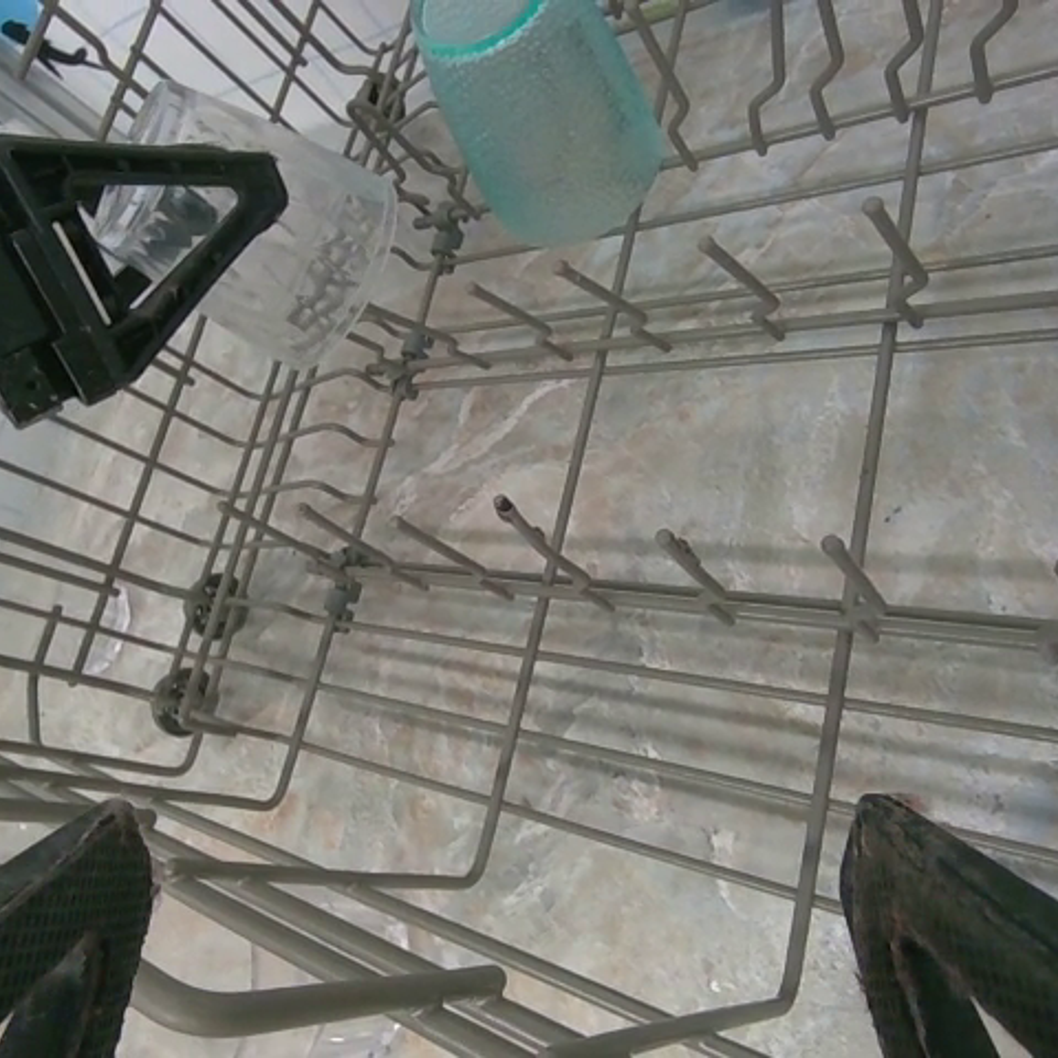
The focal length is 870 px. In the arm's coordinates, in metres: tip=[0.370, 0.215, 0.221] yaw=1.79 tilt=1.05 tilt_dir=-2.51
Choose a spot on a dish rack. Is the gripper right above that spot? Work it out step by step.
Dish rack: pixel (880, 563)
Where the gripper would land: (913, 915)
Gap right in the picture ≈ 0.012 m (measured in the arm's xy plane; from this camera angle, the point appears left of the landing spot)
Gap up in the picture ≈ 0.108 m
Picture right, in the arm's axes = (cos(yaw), sin(yaw)) = (cos(1.79), sin(1.79)) = (-0.217, 0.976)
Picture up, in the arm's axes = (-sin(yaw), cos(yaw)) = (-0.976, -0.217)
Move = gap right × picture right + gap up × picture up = 0.012 × (-0.217, 0.976) + 0.108 × (-0.976, -0.217) = (-0.108, -0.012) m
Target = tip + move = (0.370, 0.215) + (-0.108, -0.012) = (0.262, 0.203) m
Distance to move = √((-0.108)² + (-0.012)²) = 0.109 m
Lined up (within 0.02 m)? 0.109 ≥ 0.02, so no
